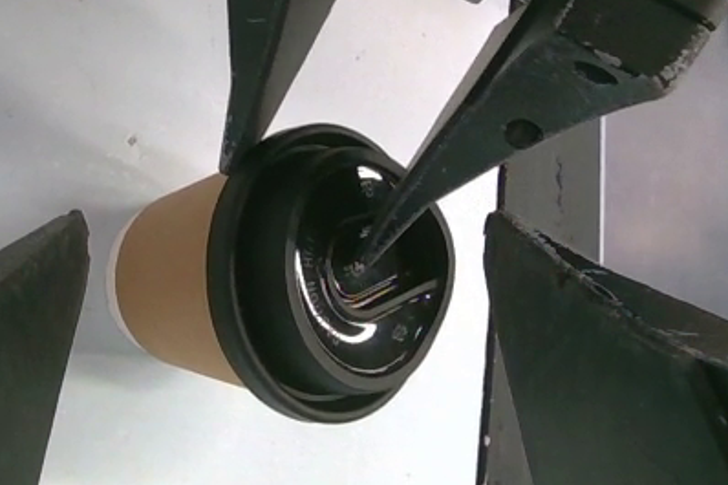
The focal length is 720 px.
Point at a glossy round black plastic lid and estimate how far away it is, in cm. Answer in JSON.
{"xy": [324, 335], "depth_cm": 19.4}
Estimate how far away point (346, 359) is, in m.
0.199
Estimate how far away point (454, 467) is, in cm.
37.4
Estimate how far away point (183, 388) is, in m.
0.276
